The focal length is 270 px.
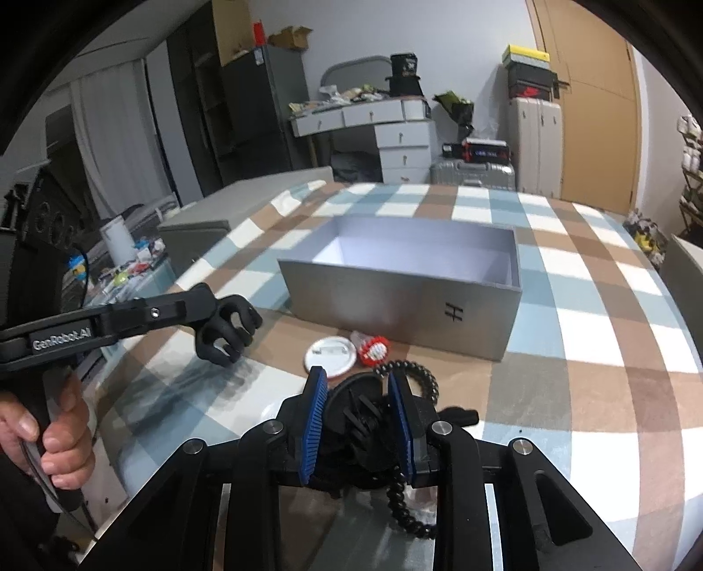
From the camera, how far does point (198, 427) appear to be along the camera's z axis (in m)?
0.17

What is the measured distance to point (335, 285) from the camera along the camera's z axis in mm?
203

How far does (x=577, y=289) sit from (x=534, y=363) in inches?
4.99

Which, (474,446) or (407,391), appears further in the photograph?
(407,391)

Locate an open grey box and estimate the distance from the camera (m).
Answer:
(396,303), 0.187 m

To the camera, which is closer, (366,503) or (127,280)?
(366,503)

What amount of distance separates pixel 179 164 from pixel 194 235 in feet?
8.89

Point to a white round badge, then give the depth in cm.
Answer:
[331, 357], 20.6 cm

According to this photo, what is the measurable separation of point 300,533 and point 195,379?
0.538ft

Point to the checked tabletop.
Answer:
(593,352)

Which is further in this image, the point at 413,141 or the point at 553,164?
the point at 413,141

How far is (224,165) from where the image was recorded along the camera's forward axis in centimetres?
209.0

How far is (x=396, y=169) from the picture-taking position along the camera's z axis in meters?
1.61

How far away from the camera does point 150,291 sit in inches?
26.50

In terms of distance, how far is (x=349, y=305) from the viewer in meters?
0.21

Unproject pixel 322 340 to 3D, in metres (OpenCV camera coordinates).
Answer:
(-0.030, 0.029, 0.220)

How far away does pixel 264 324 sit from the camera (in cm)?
25.3

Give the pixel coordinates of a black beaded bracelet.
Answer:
(418, 378)

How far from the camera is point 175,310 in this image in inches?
4.87

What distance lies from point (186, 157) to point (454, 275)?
3063mm

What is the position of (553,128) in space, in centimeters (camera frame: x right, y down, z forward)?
(108.6, -98.4, 96.5)
